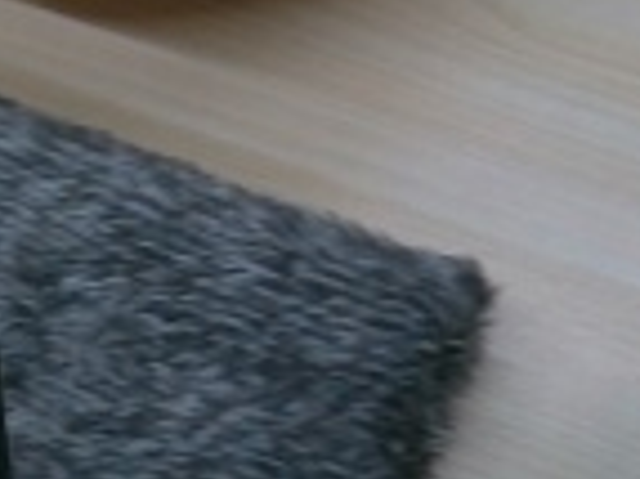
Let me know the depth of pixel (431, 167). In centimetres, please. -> 19.1 cm.
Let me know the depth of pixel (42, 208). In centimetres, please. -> 17.1 cm.
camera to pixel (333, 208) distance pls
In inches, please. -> 7.4 in.
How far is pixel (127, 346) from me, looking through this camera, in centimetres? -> 15.8 cm.
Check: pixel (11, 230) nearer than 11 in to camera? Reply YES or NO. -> YES.
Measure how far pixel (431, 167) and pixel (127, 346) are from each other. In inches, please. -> 2.8 in.
